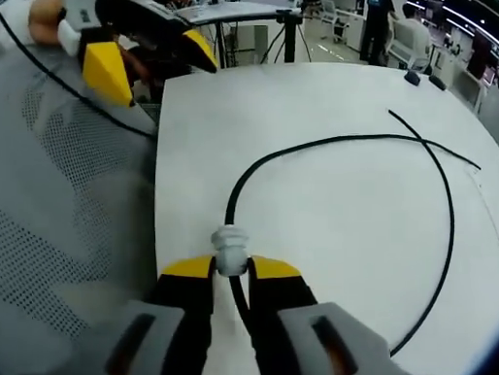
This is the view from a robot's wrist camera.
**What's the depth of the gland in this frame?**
Approx. 115 millimeters

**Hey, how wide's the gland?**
Approx. 18 millimeters

